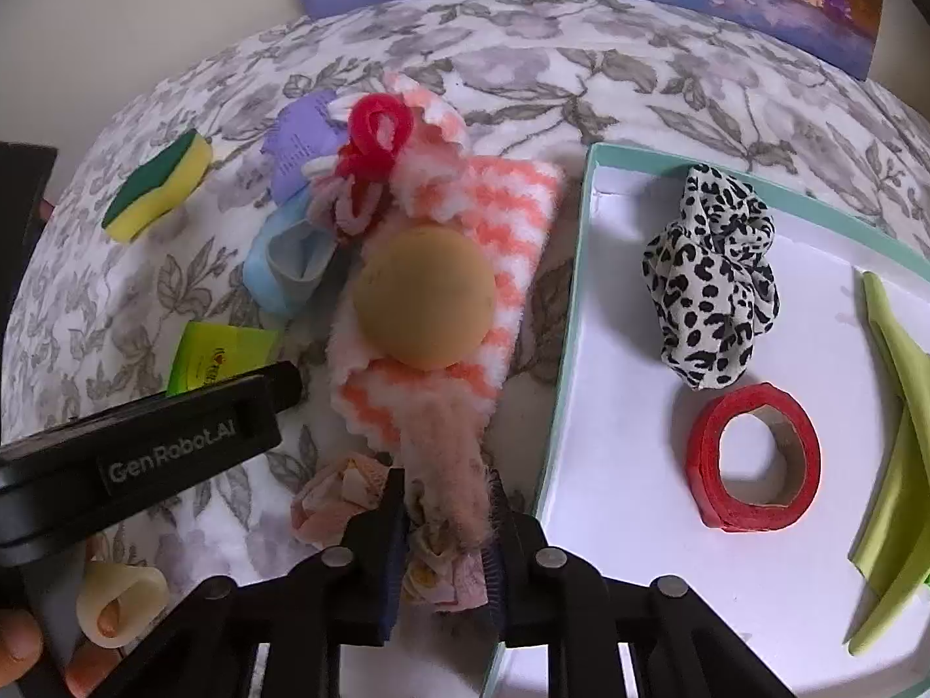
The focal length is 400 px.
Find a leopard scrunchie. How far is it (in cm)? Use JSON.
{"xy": [713, 281], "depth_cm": 9.2}
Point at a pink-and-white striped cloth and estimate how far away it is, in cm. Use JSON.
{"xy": [477, 222], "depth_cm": 14.5}
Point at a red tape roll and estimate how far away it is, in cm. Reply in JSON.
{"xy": [752, 458], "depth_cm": 11.7}
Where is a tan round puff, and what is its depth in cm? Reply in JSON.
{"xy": [425, 297], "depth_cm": 13.1}
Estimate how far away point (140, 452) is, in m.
0.067
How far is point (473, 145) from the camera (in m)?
0.185
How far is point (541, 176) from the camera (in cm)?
15.0
